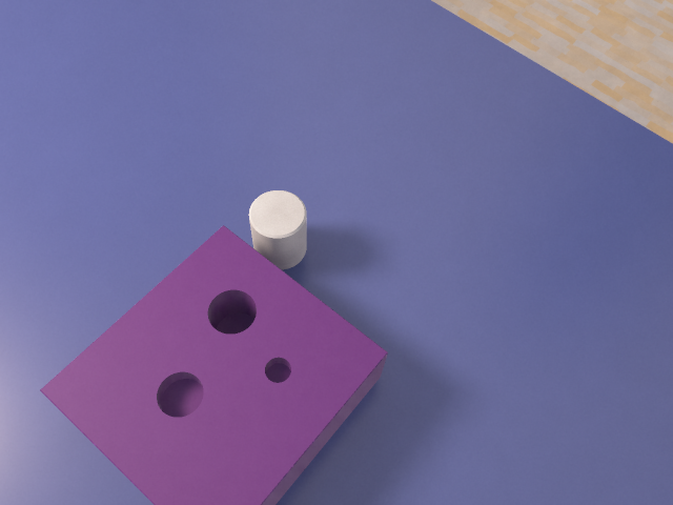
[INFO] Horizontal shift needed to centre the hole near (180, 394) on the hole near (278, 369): 56 mm
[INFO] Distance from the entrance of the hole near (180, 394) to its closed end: 12 mm
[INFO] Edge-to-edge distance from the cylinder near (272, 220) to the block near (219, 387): 11 mm
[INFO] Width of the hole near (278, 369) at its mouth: 15 mm
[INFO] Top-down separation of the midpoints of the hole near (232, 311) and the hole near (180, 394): 56 mm
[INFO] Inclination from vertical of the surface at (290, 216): 90°
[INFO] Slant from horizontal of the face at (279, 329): 0°
